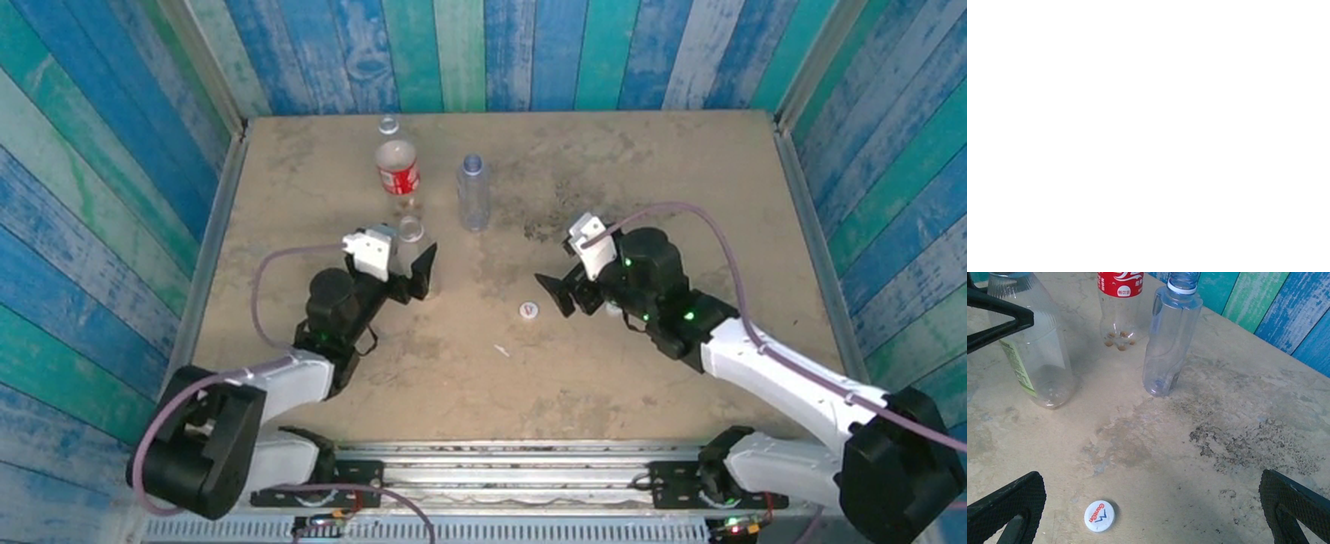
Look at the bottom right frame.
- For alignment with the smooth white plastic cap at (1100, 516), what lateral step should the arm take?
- Just about 5.4 centimeters left.
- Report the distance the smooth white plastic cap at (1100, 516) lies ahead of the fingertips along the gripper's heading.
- Looks like 8.5 centimeters.
